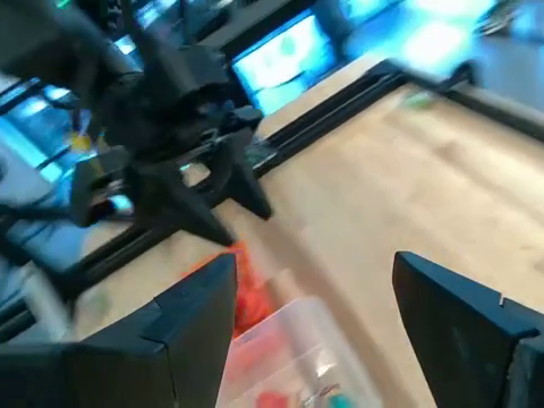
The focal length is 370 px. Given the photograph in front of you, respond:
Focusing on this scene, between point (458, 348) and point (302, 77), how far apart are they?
9.197 feet

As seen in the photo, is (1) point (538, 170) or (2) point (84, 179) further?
(1) point (538, 170)

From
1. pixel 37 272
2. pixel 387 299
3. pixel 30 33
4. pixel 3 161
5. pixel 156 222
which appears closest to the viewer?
pixel 30 33

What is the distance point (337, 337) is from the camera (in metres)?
0.406

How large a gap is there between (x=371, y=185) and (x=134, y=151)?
1.191ft

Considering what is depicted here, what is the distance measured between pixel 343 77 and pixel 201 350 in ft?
2.568

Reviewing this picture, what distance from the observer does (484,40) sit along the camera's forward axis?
212.3 cm

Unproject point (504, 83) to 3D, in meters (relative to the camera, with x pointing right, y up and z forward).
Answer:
(1.180, 0.612, 1.806)

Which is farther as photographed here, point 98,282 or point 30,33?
point 98,282

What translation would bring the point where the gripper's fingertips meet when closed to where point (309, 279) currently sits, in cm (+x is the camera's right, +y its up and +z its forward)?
(3.5, -7.9, 36.9)

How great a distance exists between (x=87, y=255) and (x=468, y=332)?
2.494 ft

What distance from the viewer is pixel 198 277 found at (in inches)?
3.40

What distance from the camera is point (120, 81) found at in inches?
11.09

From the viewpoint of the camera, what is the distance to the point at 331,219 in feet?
1.745

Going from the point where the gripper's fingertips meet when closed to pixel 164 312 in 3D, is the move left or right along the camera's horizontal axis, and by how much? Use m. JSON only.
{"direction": "left", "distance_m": 0.035}

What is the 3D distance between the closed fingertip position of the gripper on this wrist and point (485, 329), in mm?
50

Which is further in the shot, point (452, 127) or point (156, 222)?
point (452, 127)

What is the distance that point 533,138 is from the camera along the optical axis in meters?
0.465

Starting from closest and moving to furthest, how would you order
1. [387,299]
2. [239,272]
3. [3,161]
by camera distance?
1. [387,299]
2. [239,272]
3. [3,161]

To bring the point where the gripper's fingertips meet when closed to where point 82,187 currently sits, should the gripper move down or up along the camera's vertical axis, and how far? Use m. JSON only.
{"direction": "up", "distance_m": 0.029}

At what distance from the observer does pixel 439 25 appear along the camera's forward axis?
2.468 m

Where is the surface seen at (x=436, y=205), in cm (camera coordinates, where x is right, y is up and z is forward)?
(21.3, -0.2, 46.5)

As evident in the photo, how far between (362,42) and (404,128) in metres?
2.508

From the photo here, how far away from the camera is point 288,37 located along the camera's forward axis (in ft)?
9.980

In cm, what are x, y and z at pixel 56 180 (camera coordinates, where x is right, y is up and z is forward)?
(-180.4, 19.5, 315.0)

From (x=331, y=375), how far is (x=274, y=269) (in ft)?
0.561

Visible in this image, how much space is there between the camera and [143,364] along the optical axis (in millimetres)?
50
